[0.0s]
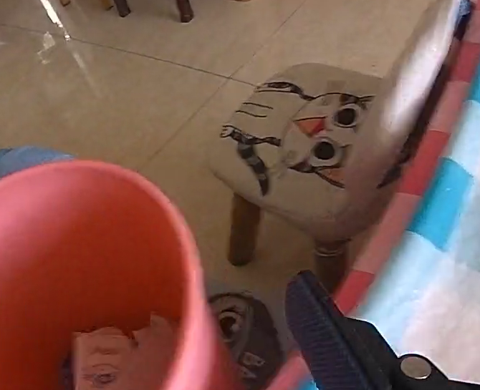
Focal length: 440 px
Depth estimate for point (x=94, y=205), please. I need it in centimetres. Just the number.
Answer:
26.4
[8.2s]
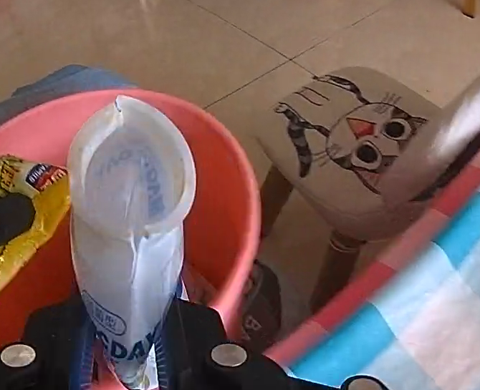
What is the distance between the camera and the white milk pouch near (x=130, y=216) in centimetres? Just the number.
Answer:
8.3
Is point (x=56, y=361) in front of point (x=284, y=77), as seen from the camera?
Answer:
Yes.
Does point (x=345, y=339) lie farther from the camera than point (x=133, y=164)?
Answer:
Yes.
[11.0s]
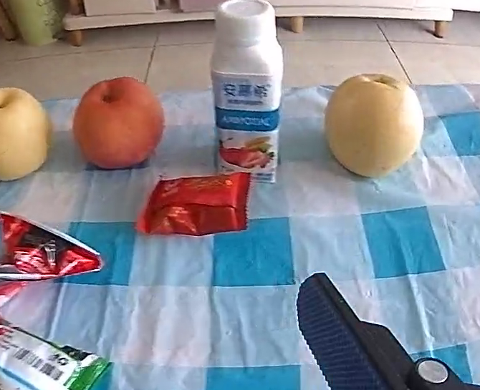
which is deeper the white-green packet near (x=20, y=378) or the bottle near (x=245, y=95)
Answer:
bottle
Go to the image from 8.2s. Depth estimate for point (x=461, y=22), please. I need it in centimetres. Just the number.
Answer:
118.1
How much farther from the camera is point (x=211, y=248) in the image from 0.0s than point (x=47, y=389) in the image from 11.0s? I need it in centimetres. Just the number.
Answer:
59.5
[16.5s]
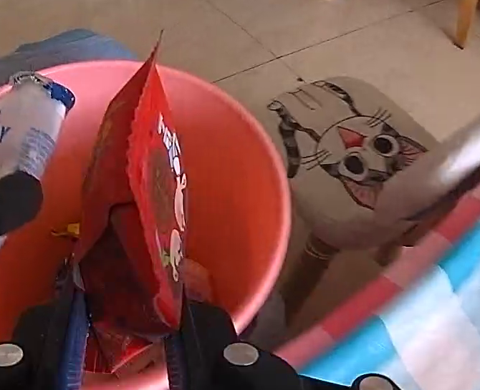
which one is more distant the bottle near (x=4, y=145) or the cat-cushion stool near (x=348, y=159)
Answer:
cat-cushion stool
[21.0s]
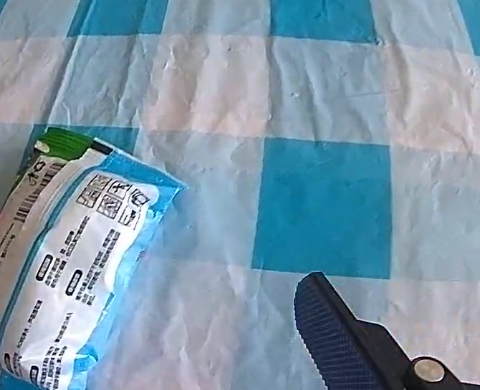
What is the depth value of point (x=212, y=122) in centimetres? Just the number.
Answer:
19.2
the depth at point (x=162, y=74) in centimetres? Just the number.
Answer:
20.3
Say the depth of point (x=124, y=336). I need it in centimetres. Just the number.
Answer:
15.8
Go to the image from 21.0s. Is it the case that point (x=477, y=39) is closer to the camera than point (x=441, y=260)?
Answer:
No.
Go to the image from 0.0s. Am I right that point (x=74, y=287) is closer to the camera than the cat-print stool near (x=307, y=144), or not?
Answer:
Yes.
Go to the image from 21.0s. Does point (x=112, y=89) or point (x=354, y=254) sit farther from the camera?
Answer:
point (x=112, y=89)
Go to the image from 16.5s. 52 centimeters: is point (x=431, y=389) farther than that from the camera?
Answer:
No.
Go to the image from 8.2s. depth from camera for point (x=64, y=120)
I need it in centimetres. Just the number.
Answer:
29.4
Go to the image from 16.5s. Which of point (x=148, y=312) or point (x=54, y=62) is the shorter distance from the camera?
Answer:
point (x=148, y=312)
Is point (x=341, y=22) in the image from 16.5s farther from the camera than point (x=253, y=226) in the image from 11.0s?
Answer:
Yes.
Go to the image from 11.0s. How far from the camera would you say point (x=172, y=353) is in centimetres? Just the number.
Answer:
25.4
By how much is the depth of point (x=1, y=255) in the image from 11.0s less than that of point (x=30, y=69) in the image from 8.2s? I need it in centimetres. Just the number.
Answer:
96.7
